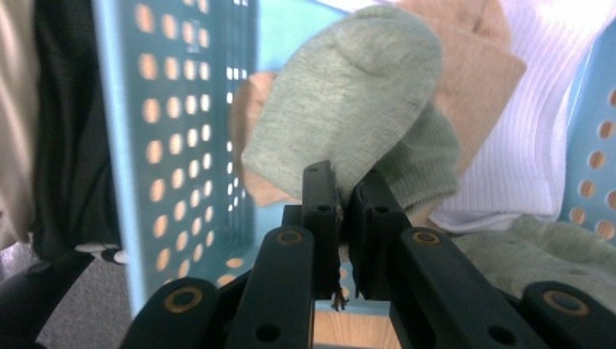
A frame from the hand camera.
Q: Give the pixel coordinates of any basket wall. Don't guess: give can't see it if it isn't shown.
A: (175, 146)
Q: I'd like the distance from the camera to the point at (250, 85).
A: 16.5 cm
